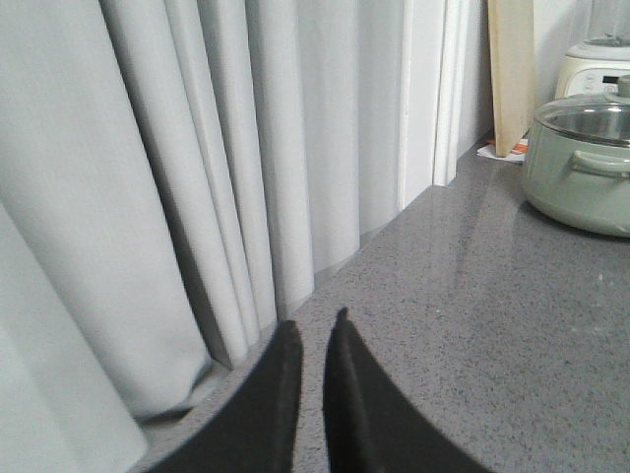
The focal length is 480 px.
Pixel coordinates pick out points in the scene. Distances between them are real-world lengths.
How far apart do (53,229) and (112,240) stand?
0.046m

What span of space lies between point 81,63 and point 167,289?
195 mm

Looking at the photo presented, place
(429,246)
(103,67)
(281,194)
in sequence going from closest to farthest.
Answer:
(103,67) → (281,194) → (429,246)

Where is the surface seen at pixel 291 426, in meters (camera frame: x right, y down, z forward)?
(-0.004, 0.037, 0.084)

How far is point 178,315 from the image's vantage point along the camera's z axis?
44.1cm

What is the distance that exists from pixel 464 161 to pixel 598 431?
1.920 ft

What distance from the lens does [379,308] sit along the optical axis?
1.744 ft

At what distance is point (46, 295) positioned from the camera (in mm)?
306

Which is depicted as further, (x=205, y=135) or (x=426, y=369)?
(x=426, y=369)

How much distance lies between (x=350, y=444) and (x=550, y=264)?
585mm

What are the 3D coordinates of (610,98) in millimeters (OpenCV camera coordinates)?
(434, -171, 716)

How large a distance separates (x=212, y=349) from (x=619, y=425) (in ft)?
1.204

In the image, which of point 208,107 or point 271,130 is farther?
point 271,130

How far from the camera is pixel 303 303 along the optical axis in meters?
0.575

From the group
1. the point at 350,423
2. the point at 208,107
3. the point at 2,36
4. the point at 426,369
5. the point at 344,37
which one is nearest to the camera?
the point at 350,423

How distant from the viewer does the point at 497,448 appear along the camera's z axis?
0.375 metres

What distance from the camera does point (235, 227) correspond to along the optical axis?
0.459m

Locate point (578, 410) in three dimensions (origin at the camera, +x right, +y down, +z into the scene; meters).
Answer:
(0.215, 0.160, 0.399)

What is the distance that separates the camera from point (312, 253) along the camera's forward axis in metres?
0.574

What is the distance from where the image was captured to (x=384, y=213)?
73.0cm

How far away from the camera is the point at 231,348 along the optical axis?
493 millimetres

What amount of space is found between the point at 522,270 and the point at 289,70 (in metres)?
0.359

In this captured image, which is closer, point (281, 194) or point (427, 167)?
point (281, 194)
